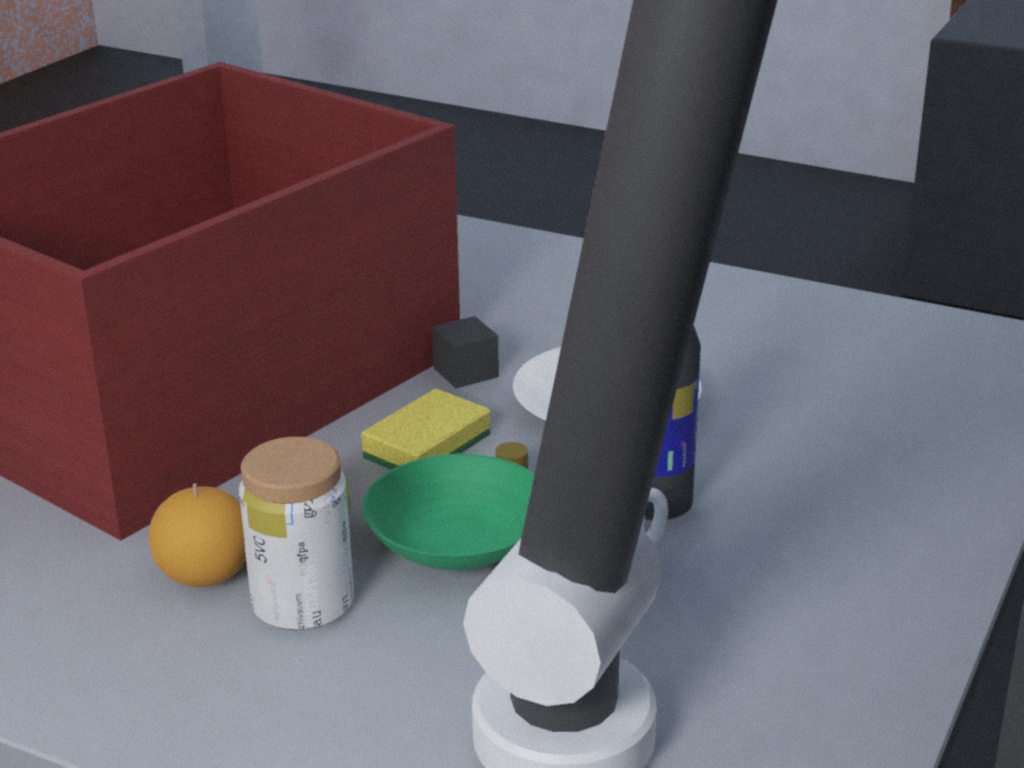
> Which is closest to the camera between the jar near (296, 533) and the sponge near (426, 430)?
The jar.
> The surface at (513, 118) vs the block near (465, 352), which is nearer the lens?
The block near (465, 352).
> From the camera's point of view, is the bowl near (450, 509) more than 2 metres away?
No.
